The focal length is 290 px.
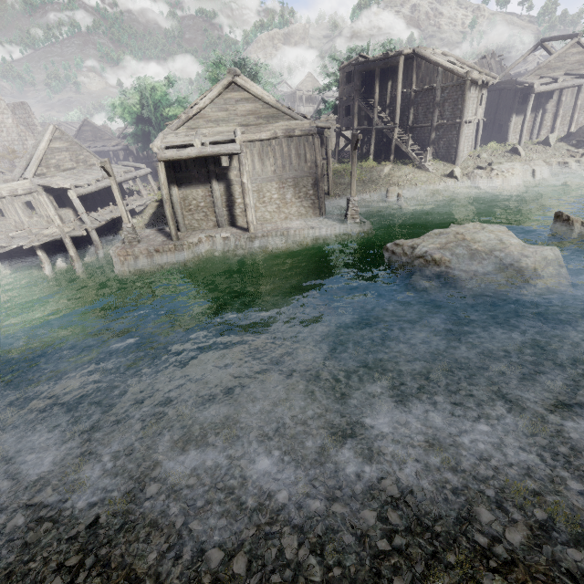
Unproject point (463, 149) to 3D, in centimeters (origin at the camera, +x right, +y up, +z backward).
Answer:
(1544, 1289, -2636)

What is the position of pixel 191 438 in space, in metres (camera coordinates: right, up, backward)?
(-2.33, -3.39, -6.76)

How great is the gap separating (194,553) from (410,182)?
2771 centimetres

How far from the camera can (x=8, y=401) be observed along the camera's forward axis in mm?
9008

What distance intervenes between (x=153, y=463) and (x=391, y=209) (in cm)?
2121

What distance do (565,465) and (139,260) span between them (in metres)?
19.4

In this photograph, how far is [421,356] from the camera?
862cm

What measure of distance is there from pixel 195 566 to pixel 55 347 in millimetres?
10955

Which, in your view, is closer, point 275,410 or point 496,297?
point 275,410

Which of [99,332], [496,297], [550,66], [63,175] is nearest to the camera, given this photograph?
[496,297]

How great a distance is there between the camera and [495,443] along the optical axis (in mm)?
5664

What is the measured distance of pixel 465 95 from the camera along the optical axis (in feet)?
79.5

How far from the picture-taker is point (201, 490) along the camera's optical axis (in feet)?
17.8

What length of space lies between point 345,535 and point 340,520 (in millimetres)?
249

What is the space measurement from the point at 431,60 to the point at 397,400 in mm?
30451

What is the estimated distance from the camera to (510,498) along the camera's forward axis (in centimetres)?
463

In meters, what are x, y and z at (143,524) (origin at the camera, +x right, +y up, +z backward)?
(-2.54, -3.98, -5.01)

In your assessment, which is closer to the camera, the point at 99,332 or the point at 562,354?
the point at 562,354

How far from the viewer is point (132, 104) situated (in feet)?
111

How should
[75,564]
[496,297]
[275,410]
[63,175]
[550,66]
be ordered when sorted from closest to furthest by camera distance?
[75,564]
[275,410]
[496,297]
[63,175]
[550,66]

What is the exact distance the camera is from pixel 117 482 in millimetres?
5887

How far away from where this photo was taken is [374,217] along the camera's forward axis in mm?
21062
